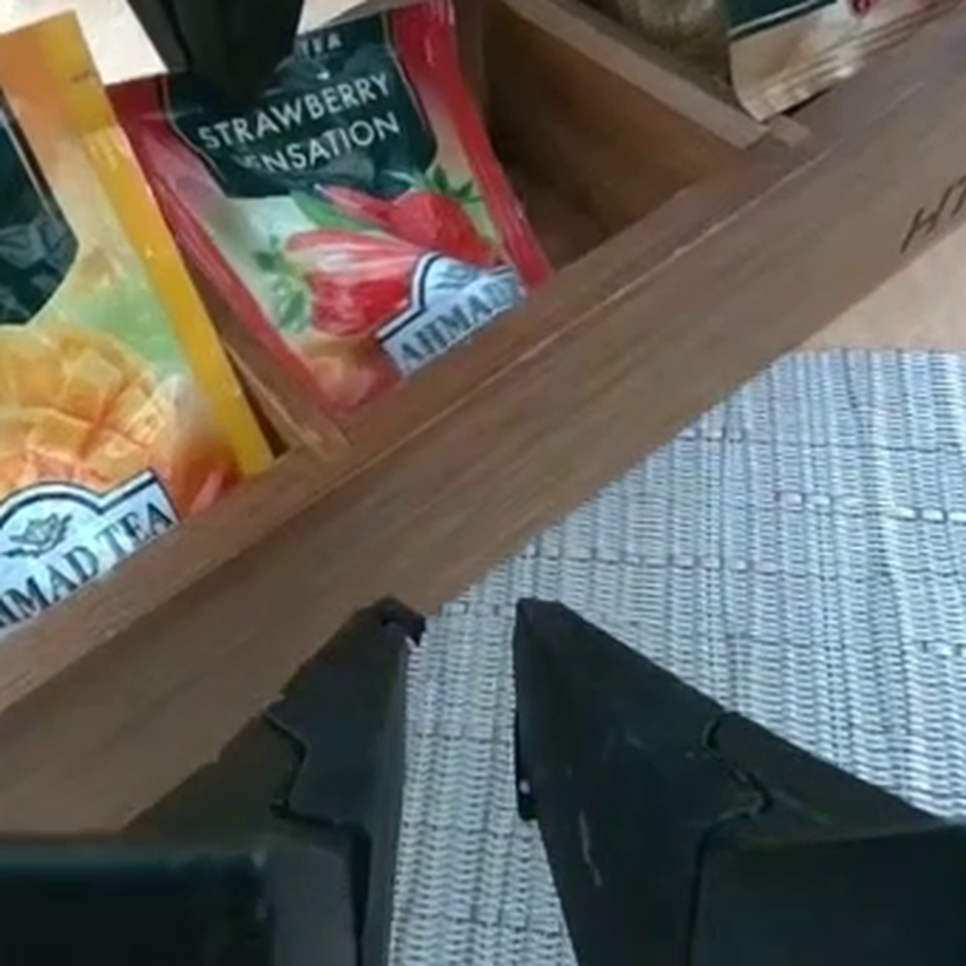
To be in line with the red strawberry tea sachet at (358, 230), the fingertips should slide 0.4 in left.
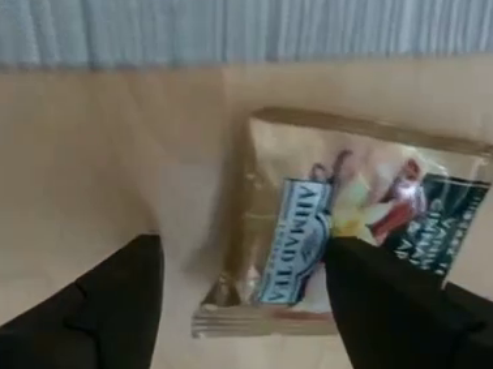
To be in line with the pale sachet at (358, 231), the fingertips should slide 1.0 in right.
